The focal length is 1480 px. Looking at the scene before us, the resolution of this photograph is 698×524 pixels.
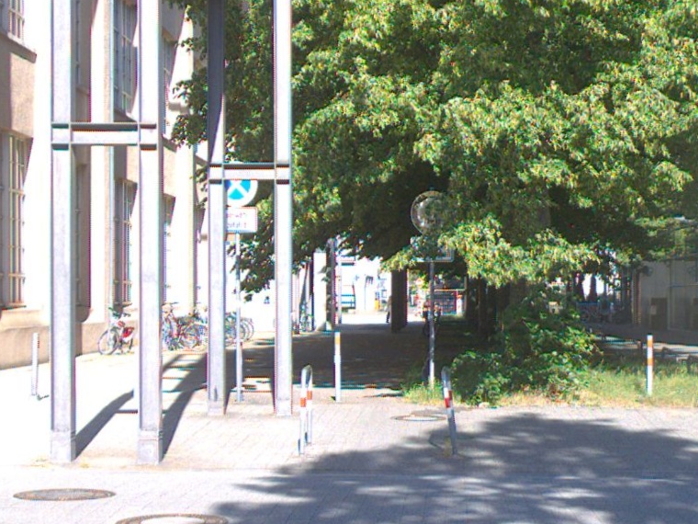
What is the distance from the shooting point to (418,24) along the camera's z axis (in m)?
18.6

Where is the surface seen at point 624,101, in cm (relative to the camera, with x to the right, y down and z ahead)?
(338, -187, 1799)

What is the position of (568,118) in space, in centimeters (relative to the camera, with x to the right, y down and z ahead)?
(267, -167, 1788)

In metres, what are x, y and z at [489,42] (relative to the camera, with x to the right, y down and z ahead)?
(1.74, -2.59, 18.31)

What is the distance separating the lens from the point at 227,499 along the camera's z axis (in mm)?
11818

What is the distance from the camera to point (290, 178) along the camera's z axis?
62.8 ft

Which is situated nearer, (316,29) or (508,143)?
(508,143)

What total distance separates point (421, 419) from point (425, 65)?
537 centimetres

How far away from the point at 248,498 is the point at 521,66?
7.70 meters

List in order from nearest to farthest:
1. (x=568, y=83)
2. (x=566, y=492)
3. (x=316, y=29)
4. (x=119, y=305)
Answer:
(x=566, y=492), (x=568, y=83), (x=316, y=29), (x=119, y=305)

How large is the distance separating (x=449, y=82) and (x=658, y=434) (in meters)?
5.15

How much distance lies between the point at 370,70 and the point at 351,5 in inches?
34.8

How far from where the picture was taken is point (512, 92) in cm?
1772

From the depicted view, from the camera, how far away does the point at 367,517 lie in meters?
10.7

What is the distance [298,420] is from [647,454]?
190 inches

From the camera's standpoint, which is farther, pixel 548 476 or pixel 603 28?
pixel 603 28

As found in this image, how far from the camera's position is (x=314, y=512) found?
1099cm

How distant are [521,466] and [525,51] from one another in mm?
5698

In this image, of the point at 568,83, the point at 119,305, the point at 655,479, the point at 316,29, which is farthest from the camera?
the point at 119,305

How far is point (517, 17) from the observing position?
18.6 m

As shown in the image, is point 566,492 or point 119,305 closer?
point 566,492

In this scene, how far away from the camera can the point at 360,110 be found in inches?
755

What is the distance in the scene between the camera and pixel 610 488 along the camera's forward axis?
12.7m
